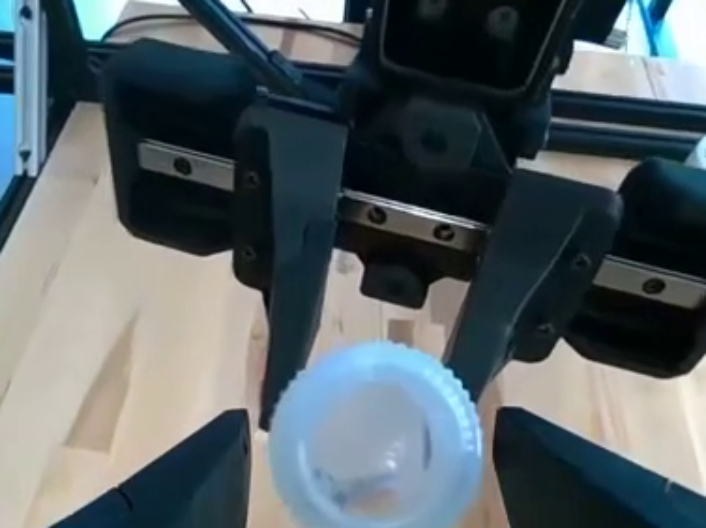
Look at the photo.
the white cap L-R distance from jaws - Left: 0.1 in
